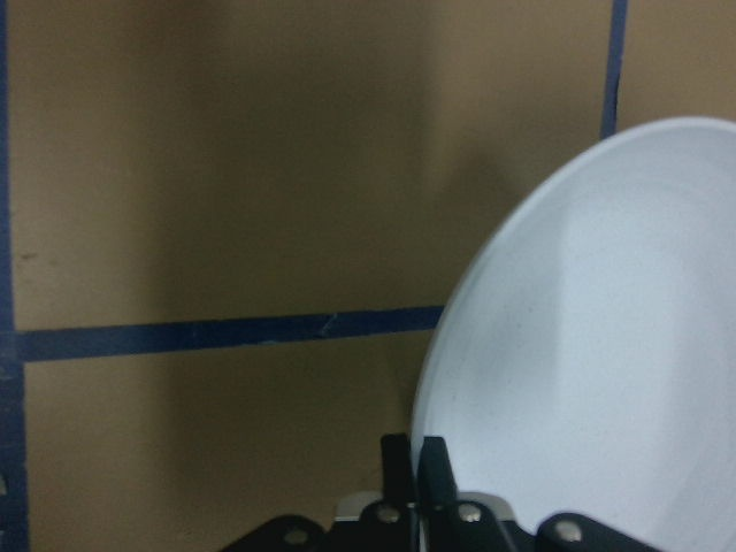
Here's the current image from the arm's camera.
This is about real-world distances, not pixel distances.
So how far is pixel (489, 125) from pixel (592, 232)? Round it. 7 cm
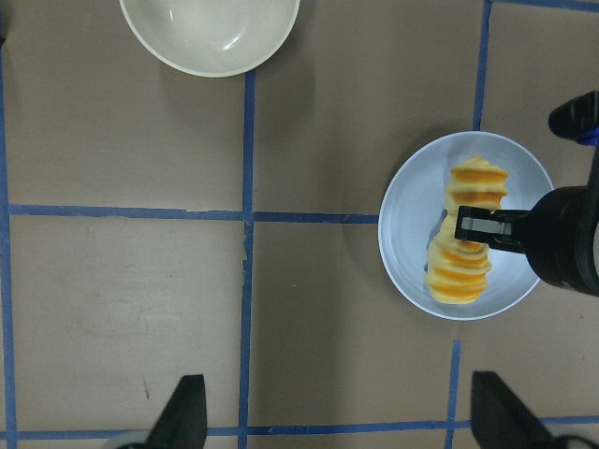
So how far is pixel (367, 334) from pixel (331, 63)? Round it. 29 cm
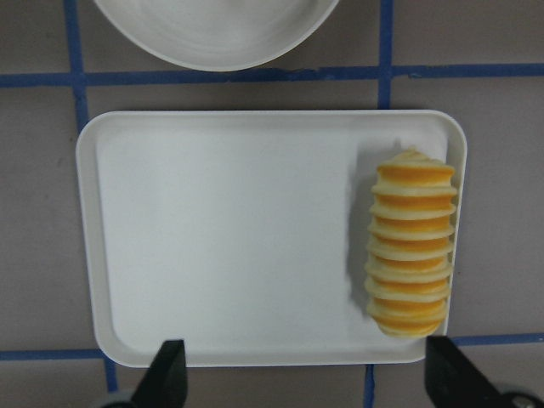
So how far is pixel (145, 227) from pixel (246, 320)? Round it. 12 cm
